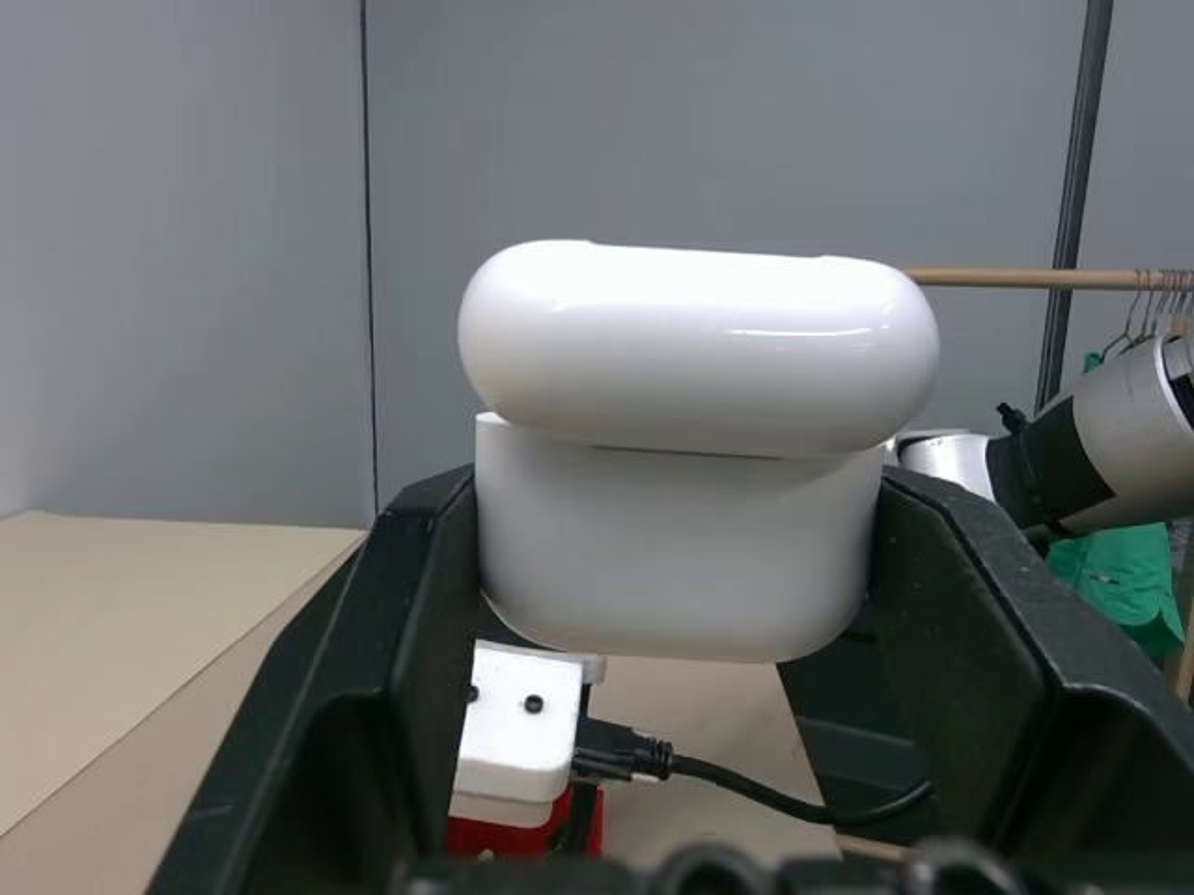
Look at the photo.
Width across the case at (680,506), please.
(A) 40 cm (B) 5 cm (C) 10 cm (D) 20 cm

B

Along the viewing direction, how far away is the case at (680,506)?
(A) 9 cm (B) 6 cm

A

